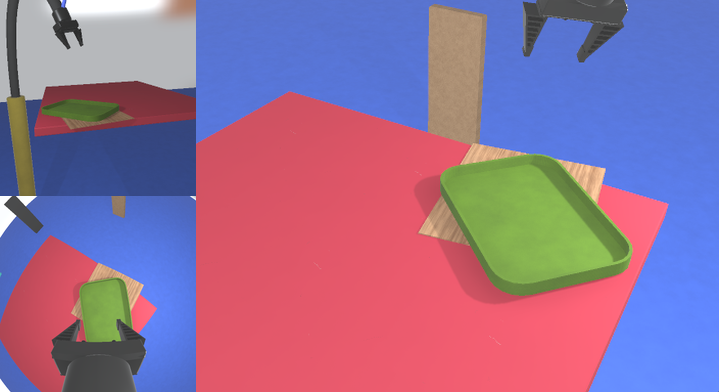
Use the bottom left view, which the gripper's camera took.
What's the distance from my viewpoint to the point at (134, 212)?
about 136.9 centimeters
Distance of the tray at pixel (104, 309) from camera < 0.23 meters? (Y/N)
N
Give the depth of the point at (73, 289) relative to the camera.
about 46.1 centimeters
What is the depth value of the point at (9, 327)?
about 51.2 centimeters
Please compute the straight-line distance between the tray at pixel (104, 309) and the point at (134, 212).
about 193.2 centimeters
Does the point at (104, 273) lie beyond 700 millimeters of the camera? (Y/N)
N
